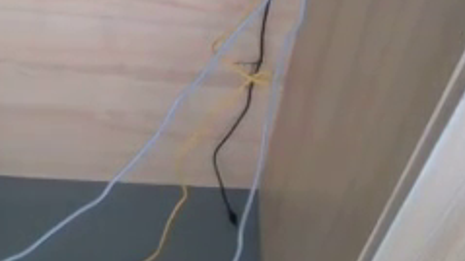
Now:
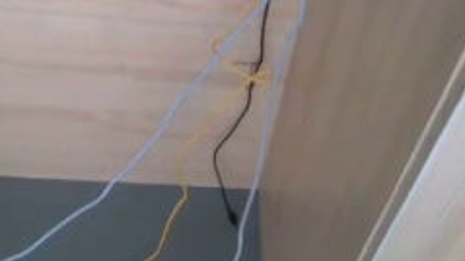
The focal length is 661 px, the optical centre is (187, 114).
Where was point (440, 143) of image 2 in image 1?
[441, 143]
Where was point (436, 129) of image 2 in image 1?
[437, 129]
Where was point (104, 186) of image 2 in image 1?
[103, 186]
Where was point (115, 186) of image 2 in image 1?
[115, 186]
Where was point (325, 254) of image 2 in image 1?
[326, 254]
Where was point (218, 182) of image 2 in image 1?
[218, 182]
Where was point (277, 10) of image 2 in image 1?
[277, 10]
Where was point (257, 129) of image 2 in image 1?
[257, 129]
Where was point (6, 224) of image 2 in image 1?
[6, 224]
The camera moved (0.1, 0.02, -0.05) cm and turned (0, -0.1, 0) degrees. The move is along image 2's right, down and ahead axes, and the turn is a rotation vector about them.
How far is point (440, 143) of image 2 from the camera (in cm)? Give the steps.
Match in image 1: (441, 143)
Lens distortion: small
With the camera's turn undone = (441, 143) rotated by (0, 0.1, 0) degrees = (442, 143)
Shift in x = 442 - 440 = 2 px, too small to triangulate
Depth by eye ≈ 52.3 cm
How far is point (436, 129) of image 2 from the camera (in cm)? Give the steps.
Match in image 1: (437, 129)
Lens distortion: small
With the camera's turn undone = (437, 129) rotated by (0, 0.1, 0) degrees = (438, 129)
Shift in x = 438 - 436 = 2 px, too small to triangulate
Depth by eye ≈ 52.7 cm
